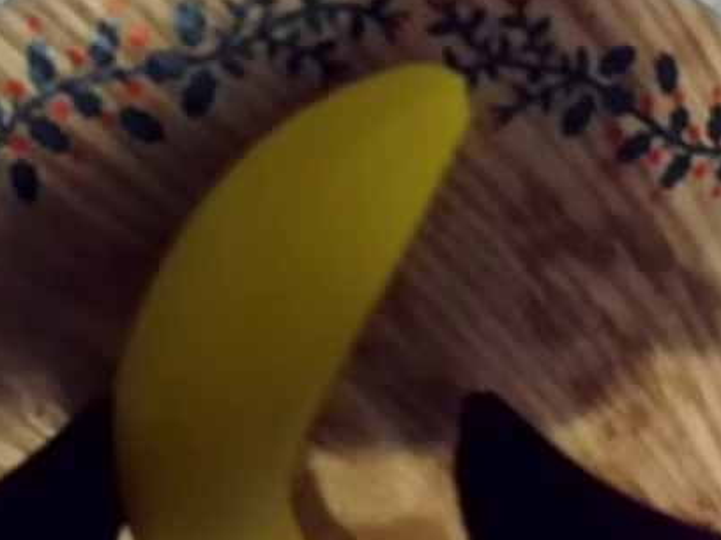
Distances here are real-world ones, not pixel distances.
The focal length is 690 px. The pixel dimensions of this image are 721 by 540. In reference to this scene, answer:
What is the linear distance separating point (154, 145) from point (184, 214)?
1.3 centimetres

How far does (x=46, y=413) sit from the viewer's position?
0.13 m

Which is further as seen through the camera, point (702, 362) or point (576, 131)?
point (702, 362)

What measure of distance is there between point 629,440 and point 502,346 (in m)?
0.05

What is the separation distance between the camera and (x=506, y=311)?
5.20 inches

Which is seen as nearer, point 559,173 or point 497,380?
point 559,173

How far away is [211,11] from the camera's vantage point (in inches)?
3.74

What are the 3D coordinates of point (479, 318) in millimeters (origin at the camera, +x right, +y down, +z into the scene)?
(23, 9, 132)

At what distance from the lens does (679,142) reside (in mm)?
114

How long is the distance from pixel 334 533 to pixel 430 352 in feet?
0.18

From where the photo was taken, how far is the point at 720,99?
11.0 cm

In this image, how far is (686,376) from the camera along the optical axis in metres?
0.14

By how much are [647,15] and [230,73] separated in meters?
0.07

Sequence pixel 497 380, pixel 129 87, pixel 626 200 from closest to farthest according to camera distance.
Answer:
1. pixel 129 87
2. pixel 626 200
3. pixel 497 380

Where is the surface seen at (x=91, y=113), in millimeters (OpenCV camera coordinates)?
(-42, -25, 100)

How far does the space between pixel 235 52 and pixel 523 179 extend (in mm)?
53

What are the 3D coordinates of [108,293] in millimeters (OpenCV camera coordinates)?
(-45, 4, 118)

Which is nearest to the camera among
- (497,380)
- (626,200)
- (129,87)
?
(129,87)

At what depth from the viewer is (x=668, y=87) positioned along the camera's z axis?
0.11 metres

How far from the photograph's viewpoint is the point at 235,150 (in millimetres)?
107

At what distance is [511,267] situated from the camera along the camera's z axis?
0.416 ft

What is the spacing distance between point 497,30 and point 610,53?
2.0 centimetres

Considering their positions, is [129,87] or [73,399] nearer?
[129,87]
